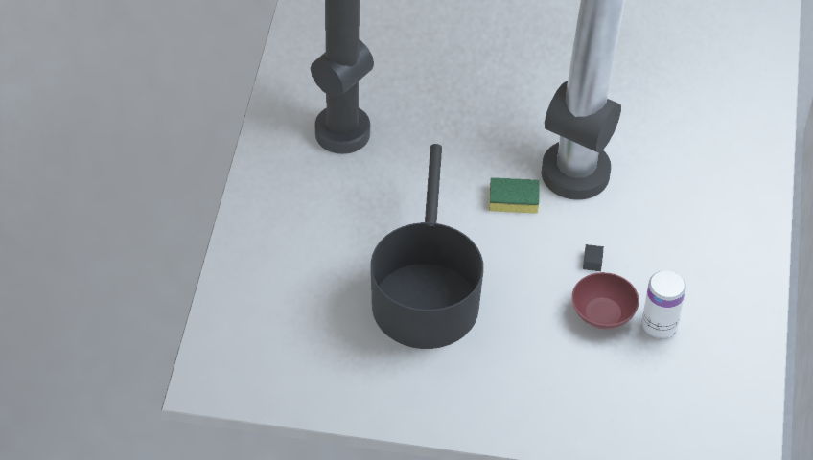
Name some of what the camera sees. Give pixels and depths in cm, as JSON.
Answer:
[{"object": "sponge", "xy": [514, 195], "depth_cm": 375.5}, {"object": "pot", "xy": [427, 277], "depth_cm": 366.1}]

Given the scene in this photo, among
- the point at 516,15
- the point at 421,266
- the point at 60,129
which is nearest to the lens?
the point at 421,266

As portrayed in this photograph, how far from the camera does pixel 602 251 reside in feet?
12.081

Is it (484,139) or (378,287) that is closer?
(378,287)

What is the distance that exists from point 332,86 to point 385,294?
0.454m

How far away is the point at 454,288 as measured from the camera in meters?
3.645

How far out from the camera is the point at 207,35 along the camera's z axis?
17.186ft

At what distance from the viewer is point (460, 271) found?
12.004 feet

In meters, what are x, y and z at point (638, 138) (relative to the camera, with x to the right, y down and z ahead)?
(0.449, -0.178, 3.895)

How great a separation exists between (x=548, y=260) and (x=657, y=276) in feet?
0.824

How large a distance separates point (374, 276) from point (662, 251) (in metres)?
0.545

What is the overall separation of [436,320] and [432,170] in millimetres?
309

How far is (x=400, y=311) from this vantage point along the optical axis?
3495 mm

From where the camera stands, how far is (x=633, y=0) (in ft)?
13.587

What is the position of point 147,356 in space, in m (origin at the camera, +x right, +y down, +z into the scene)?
(-0.591, 0.287, 4.578)

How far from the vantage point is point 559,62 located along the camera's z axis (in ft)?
13.197

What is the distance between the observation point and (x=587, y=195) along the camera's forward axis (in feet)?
12.401

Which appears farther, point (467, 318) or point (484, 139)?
point (484, 139)
